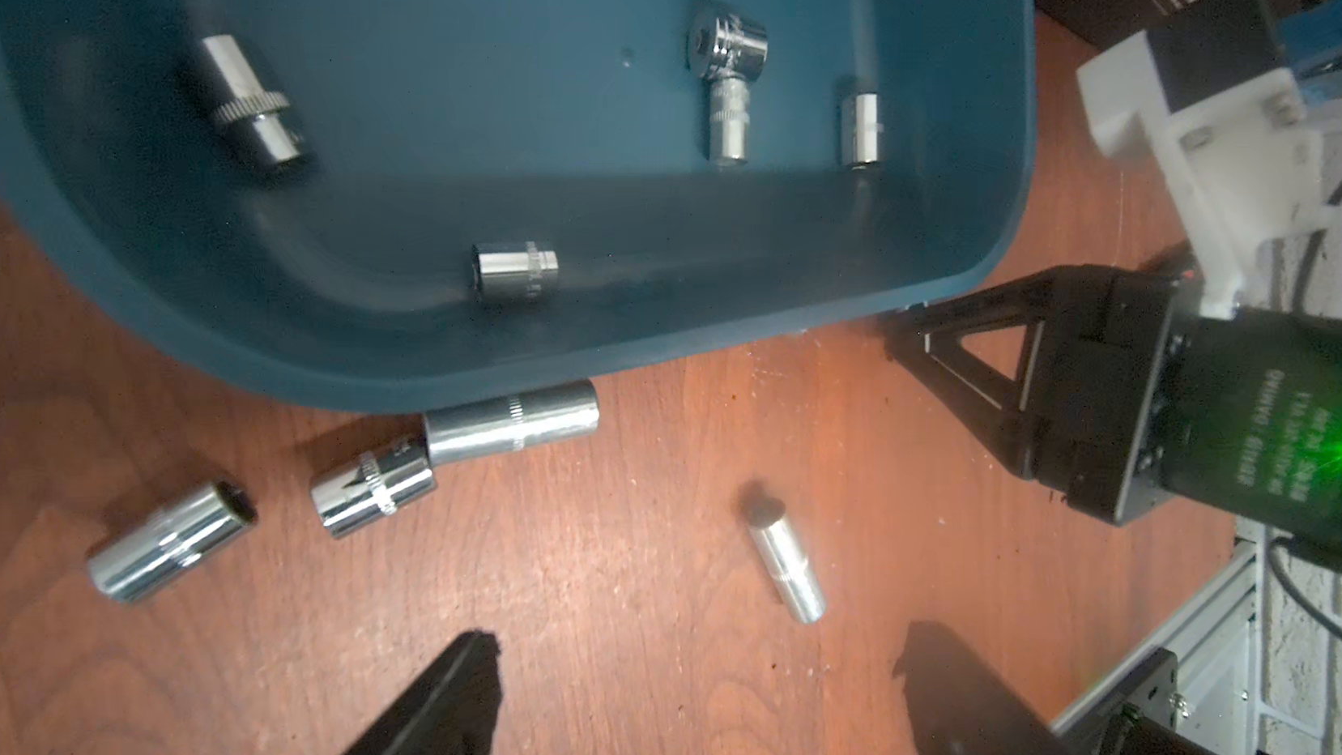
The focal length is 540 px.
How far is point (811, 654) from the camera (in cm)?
24.1
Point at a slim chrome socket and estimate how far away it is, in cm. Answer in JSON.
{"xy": [213, 515], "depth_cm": 12.2}
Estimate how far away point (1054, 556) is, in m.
0.345
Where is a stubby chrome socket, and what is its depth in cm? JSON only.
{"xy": [726, 43], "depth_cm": 17.9}
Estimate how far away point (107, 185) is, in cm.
8.9
